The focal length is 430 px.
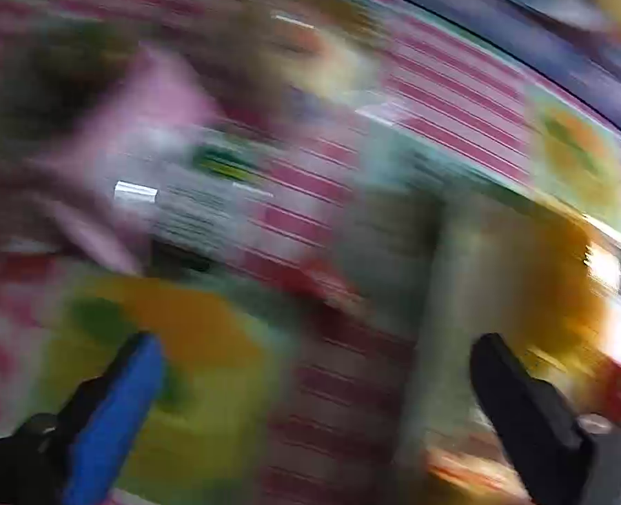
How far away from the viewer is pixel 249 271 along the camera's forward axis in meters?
0.208

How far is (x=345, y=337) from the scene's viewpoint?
20.8cm

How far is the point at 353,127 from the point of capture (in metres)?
0.248

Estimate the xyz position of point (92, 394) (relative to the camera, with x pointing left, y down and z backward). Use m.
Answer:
(0.048, 0.032, -0.081)

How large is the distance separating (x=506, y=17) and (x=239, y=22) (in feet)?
0.740

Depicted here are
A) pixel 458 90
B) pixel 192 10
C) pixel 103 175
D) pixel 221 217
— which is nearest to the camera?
pixel 103 175

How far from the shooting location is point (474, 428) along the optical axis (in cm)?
18.6

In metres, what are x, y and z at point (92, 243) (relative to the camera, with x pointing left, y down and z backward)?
(0.094, -0.003, -0.167)

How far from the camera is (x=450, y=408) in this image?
192mm

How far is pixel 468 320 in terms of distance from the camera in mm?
220

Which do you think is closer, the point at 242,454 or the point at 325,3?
the point at 242,454

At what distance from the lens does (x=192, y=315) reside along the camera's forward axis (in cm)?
19.5

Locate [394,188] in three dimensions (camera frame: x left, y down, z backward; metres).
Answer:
(-0.049, -0.037, -0.241)

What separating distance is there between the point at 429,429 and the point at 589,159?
26.5 cm

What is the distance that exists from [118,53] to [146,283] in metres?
0.133

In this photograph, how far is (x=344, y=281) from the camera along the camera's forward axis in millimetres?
216

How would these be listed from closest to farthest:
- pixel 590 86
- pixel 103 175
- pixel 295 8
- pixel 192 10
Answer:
pixel 103 175
pixel 295 8
pixel 192 10
pixel 590 86

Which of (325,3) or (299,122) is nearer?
(299,122)

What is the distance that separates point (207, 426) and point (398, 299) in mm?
116

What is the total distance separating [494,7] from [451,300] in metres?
0.248

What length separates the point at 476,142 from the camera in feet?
0.878

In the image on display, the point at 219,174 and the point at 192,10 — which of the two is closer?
the point at 219,174

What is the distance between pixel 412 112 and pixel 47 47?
241 mm
